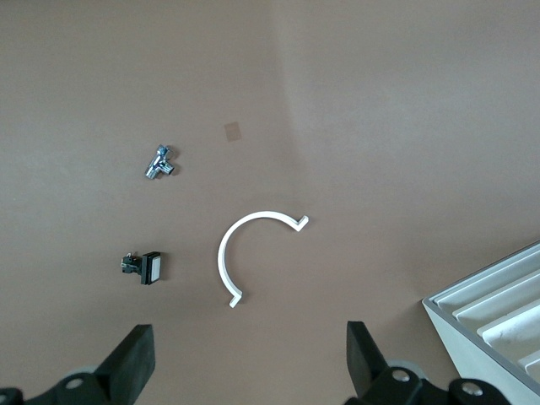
Estimate, in the real 3D scene, the distance from pixel (103,160) to pixel (47,298).
[A] 26.4 centimetres
[B] 18.1 centimetres

A

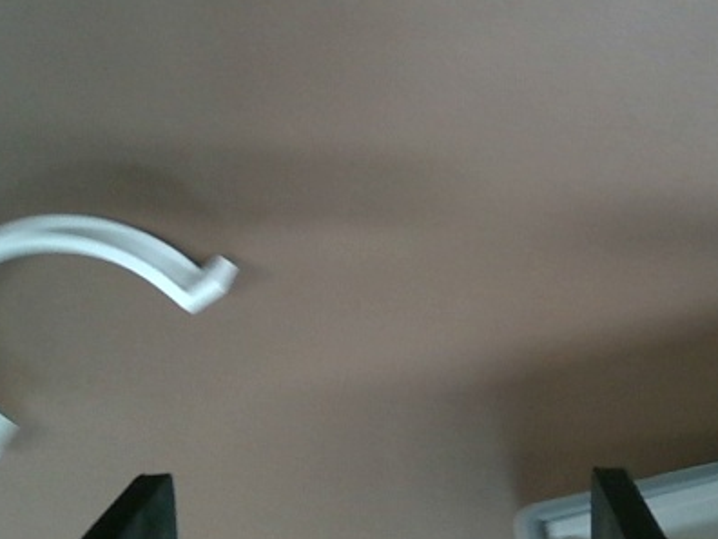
Estimate, in the real 3D scene, the distance from pixel (359,53) to pixel (695,133).
[A] 61.8 centimetres
[B] 17.7 centimetres
[C] 9.5 centimetres
[D] 33.1 centimetres

B

